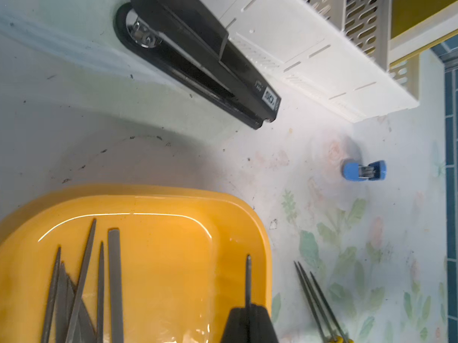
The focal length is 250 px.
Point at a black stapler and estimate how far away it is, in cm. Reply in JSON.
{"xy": [168, 29], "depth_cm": 17.3}
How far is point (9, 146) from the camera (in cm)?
15.8
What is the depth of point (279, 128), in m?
0.29
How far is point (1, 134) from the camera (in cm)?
15.6
